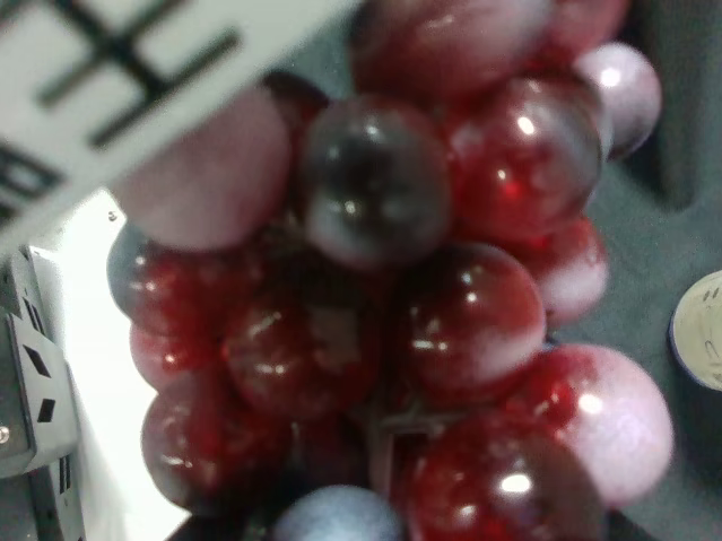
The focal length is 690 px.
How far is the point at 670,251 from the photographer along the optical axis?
400 mm

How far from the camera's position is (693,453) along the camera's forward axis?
0.383 meters

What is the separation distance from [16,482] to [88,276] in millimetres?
188

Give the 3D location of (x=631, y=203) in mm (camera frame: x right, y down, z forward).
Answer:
(158, -39, 405)

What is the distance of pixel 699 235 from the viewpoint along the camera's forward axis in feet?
1.310

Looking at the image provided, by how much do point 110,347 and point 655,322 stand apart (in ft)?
1.291

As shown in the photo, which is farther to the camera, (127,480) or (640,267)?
(127,480)

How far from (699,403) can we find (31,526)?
0.387 metres

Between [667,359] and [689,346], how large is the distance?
47mm

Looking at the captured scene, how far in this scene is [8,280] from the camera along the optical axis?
18.70 inches

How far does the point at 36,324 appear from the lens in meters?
0.501

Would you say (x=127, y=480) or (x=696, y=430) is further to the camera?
(x=127, y=480)

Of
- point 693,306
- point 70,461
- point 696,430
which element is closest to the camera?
point 693,306

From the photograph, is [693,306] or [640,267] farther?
[640,267]

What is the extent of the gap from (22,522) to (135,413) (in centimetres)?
14.1

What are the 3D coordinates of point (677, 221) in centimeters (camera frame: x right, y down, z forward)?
(18.3, -2.8, 40.2)

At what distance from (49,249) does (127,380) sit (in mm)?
124

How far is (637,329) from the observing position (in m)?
0.395

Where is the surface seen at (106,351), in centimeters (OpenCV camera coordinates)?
(-19.8, 6.3, 54.1)

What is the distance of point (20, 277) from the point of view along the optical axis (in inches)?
19.94

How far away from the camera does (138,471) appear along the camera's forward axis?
528 mm

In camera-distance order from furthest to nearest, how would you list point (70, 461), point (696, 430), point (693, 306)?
point (70, 461) → point (696, 430) → point (693, 306)

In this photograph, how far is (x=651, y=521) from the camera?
0.381m
